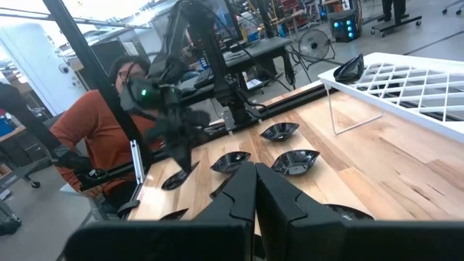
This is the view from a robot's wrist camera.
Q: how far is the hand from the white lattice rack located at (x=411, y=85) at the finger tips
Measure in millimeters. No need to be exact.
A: 365 mm
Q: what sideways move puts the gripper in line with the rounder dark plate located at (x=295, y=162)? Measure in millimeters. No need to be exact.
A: Right: 124 mm
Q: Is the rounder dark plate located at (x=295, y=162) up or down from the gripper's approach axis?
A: Down
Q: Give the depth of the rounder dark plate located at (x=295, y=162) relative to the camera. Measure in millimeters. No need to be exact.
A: 507 mm
